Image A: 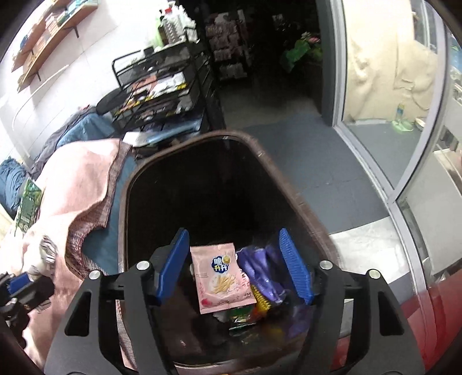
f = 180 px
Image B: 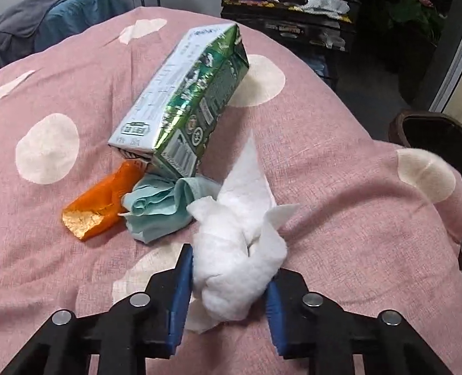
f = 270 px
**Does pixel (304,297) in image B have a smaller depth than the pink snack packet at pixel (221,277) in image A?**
Yes

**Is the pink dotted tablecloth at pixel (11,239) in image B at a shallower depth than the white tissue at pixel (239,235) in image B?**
No

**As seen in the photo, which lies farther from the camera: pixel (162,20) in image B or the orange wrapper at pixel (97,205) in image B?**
Pixel (162,20) in image B

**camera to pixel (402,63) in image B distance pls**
161.5 cm

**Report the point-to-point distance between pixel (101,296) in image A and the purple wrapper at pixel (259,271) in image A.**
34.8 cm

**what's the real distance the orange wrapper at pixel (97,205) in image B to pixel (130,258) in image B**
5.0 cm

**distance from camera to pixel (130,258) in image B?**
16.5 cm

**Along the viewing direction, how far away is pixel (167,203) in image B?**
15.2 cm

